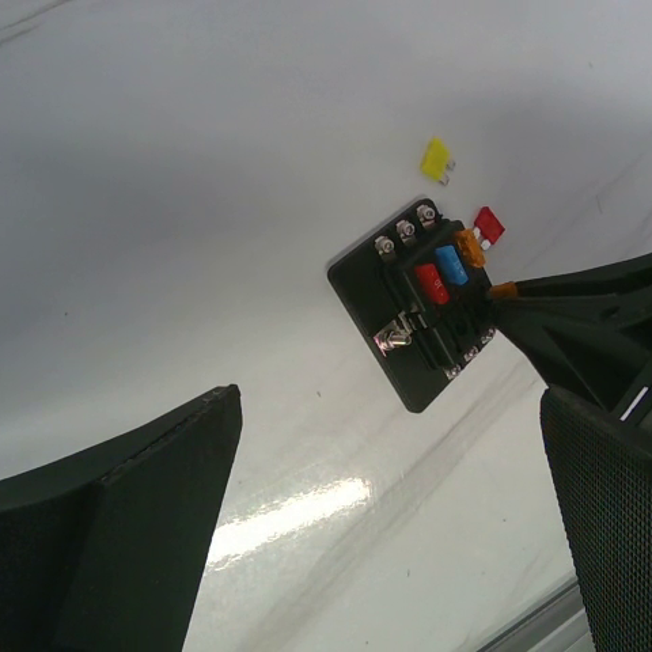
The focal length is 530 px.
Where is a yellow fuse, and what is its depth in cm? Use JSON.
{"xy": [436, 163], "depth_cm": 27.2}
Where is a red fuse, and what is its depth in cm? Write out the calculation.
Location: (427, 272)
Opposite edges: (423, 265), (442, 305)
Size in the image = sqrt((442 - 423)**2 + (305 - 265)**2) = 44 px
Real size ~ 2.1 cm
Depth = focal length * real size / size in the image = 530 * 2.1 / 44 = 25.3 cm
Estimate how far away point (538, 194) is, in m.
0.320
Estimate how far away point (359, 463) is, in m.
0.250
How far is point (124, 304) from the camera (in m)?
0.189
